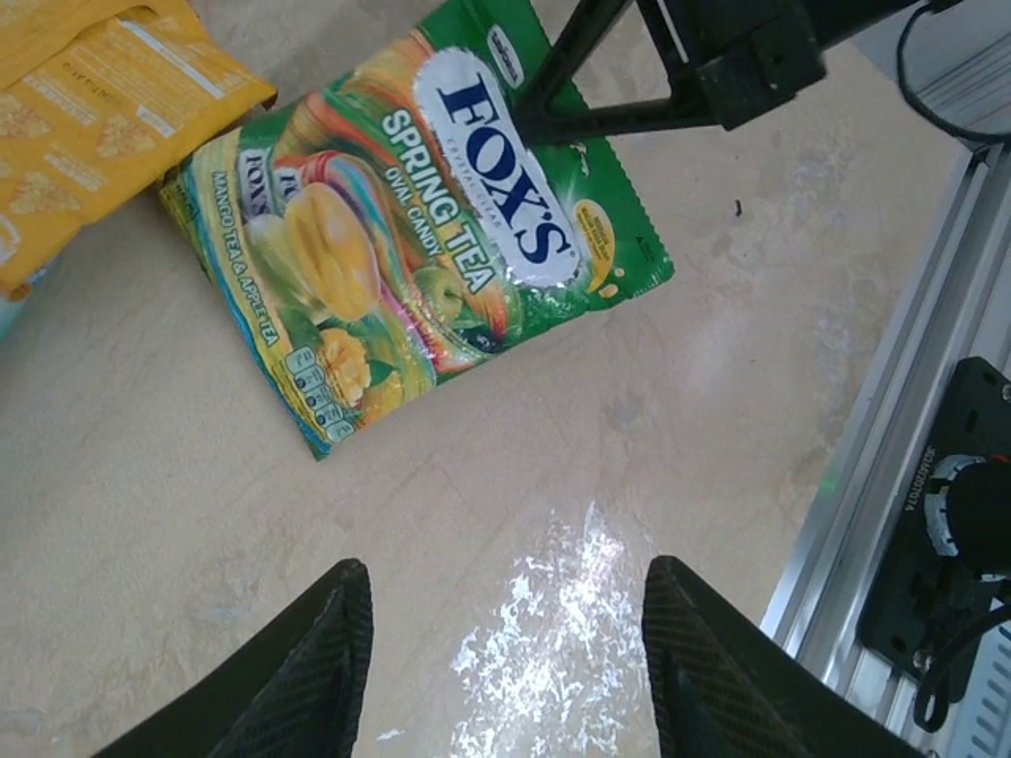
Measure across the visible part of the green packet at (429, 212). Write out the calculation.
True size ≈ 14.0 cm
Opposite edges: (237, 320), (546, 147)
Size in the image = √((546 − 237)² + (320 − 147)²) = 354 px
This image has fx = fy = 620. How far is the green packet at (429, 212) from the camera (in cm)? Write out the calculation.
Depth = focal length × true size ÷ size in the image = 620 × 14.0 ÷ 354 = 24.5 cm
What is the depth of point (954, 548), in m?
0.34
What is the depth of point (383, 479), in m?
0.27
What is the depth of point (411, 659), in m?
0.26
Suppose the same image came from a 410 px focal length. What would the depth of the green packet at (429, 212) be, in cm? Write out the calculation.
Depth = focal length × true size ÷ size in the image = 410 × 14.0 ÷ 354 = 16.2 cm
